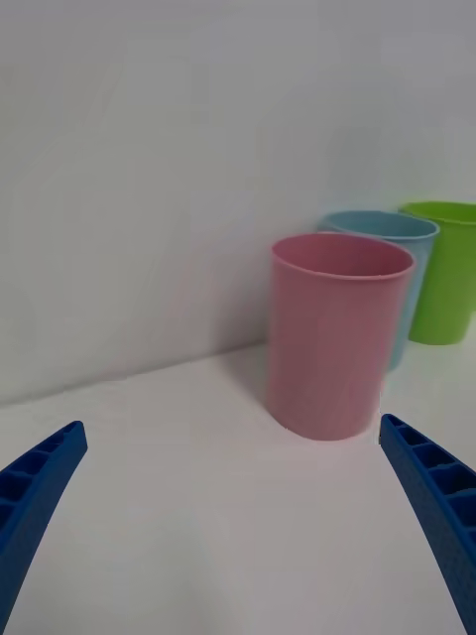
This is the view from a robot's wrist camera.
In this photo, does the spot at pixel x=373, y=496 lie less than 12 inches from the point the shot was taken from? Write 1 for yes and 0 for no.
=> 0
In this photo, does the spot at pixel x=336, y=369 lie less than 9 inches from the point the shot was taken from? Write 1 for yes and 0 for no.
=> 0
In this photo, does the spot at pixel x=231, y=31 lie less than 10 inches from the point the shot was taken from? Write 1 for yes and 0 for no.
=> 0
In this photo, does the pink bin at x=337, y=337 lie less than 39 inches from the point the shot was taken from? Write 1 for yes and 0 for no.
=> 1
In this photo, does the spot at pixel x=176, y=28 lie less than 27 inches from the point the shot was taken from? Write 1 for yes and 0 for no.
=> 1
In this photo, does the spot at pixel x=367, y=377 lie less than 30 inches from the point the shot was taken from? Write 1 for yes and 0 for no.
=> 1
